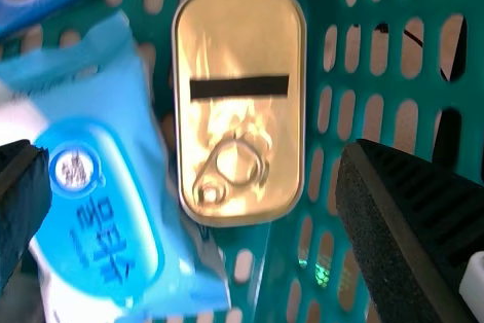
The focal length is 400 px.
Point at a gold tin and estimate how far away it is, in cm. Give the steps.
Pixel: (237, 34)
Endpoints: (176, 105), (304, 105)
Size in pixels = 304 - 176 = 128 px
Physical size ~ 5.6 cm
Distance = focal length * physical size / size in pixels = 400 * 5.6 / 128 = 17.5 cm
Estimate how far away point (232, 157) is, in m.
0.174
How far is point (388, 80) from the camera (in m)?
0.158
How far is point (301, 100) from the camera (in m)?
0.175
